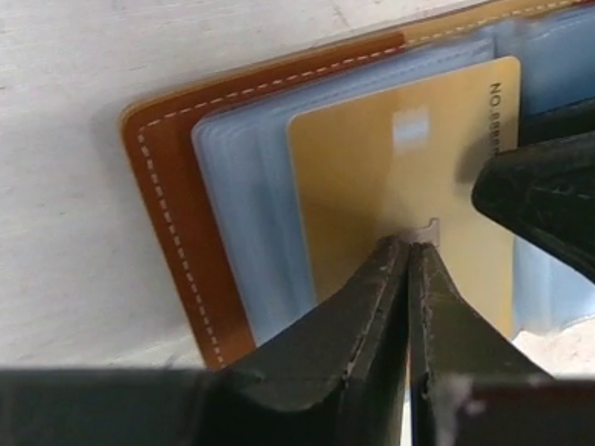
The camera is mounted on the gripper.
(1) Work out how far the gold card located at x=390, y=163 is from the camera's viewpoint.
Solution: 0.140 meters
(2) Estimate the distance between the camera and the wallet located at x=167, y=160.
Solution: 0.130 meters
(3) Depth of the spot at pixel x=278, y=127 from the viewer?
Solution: 0.129 meters
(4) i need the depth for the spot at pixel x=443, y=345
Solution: 0.085 meters
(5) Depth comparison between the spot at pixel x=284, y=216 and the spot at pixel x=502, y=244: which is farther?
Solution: the spot at pixel x=502, y=244
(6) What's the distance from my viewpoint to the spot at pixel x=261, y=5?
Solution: 0.125 meters
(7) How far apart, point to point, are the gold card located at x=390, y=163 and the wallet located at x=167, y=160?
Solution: 0.044 meters
